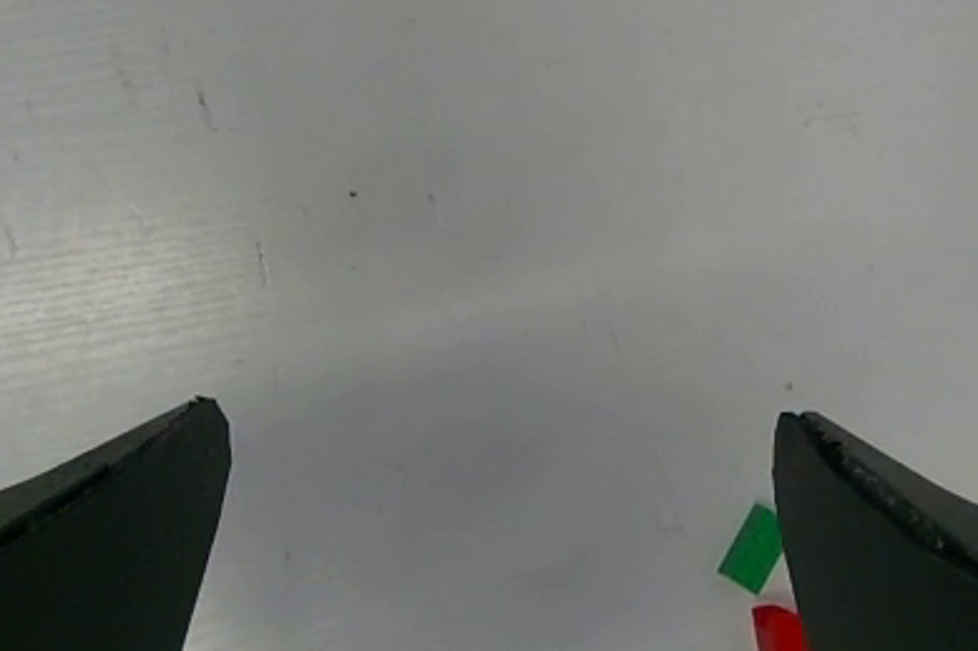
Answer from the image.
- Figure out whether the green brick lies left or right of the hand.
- right
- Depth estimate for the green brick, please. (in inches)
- around 15.2 inches
